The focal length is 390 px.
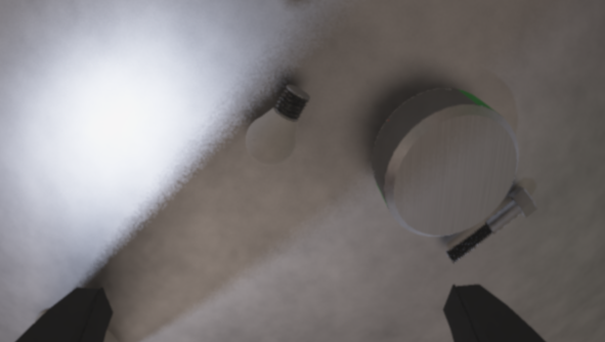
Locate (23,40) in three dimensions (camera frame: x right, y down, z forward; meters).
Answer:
(-0.153, -0.075, 0.171)

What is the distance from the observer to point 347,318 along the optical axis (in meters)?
0.31

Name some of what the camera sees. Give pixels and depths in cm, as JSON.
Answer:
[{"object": "bulb", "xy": [276, 129], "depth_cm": 19.3}, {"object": "can", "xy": [444, 162], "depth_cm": 19.8}, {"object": "bolt", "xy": [495, 222], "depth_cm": 25.4}]

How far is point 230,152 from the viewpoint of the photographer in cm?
22.2

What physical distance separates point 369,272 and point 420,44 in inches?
6.53

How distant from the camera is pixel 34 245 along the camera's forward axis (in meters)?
0.24

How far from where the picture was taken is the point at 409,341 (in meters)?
0.34

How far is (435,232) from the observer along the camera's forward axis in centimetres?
22.2

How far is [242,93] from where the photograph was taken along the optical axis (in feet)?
0.67

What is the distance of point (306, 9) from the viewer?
0.612 ft

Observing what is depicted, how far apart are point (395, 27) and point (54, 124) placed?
0.20 m

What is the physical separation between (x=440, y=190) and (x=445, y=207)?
0.50 inches

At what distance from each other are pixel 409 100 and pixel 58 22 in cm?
19.6

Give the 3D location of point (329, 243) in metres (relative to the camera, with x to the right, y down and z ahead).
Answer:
(0.018, 0.049, 0.263)

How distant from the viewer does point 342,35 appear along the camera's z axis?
0.20 metres
